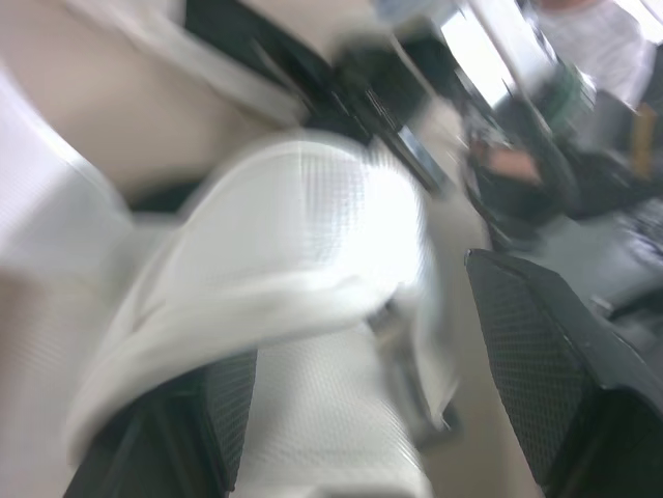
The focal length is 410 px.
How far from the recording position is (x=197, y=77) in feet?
0.791

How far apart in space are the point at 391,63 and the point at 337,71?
0.028 m

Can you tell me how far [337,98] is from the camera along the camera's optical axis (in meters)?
0.194

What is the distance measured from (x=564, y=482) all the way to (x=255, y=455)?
0.056m

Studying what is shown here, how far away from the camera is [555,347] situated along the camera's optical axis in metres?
0.062

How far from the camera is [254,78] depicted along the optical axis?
24.2 centimetres

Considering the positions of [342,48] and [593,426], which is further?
[342,48]

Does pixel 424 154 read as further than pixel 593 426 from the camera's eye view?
Yes

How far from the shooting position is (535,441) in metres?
0.068

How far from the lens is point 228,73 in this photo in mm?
239

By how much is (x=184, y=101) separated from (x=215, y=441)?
213mm

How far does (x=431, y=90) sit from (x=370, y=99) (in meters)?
0.028

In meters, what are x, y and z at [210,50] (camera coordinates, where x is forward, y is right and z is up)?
(0.231, -0.071, 0.110)

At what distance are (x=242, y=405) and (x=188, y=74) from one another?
221 millimetres

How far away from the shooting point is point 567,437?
0.060m

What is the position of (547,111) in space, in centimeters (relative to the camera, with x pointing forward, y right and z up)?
(19.9, 10.4, 6.4)

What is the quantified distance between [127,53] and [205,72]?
0.042m

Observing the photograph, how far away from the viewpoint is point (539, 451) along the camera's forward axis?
0.067 m

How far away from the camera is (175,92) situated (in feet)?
0.758

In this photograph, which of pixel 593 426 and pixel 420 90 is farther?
pixel 420 90

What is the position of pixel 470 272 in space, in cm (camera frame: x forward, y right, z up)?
(9.2, 3.1, -0.7)
